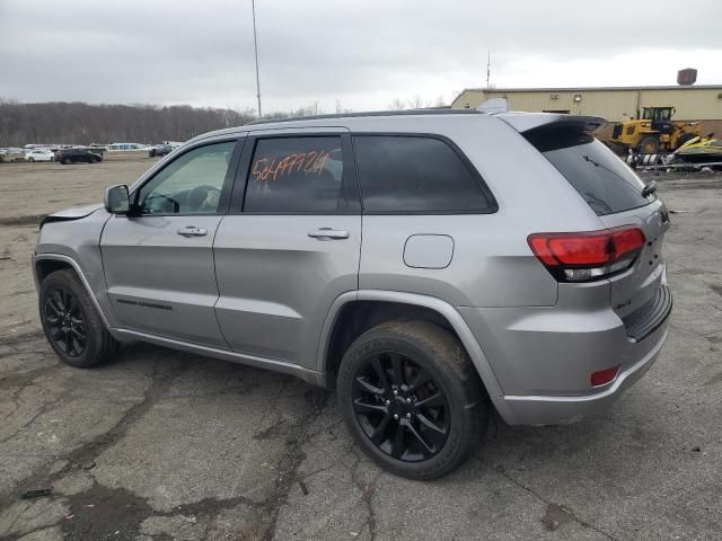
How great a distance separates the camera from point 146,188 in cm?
400

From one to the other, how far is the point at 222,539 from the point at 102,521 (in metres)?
0.62

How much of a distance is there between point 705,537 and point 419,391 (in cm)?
135

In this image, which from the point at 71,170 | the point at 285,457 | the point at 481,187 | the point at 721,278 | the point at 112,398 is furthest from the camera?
the point at 71,170

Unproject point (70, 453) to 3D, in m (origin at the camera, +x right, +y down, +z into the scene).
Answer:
(-1.67, 1.05, 3.34)

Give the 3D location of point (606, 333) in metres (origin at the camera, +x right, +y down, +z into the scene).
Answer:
(1.04, 0.27, 2.47)

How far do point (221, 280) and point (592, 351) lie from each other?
2.09 m

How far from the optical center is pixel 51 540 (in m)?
2.60

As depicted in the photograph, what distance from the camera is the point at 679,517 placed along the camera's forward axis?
259 cm

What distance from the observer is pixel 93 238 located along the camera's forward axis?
13.7ft

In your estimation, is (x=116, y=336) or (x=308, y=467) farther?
(x=116, y=336)

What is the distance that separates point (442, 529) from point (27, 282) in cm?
679

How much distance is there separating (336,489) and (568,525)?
110 cm

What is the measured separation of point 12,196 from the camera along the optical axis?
20688 millimetres

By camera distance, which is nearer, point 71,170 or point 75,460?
point 75,460

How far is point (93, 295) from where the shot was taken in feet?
14.0

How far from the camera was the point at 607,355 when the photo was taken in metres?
2.50

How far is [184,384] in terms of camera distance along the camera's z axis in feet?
13.9

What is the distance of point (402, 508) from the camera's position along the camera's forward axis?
2758 mm

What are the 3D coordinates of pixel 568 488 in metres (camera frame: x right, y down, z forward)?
(1.02, 1.08, 2.86)

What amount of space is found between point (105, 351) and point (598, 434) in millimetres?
3519

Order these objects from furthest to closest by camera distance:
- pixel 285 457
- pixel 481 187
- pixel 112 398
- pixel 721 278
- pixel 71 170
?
pixel 71 170, pixel 721 278, pixel 112 398, pixel 285 457, pixel 481 187

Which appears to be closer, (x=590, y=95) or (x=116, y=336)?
(x=116, y=336)
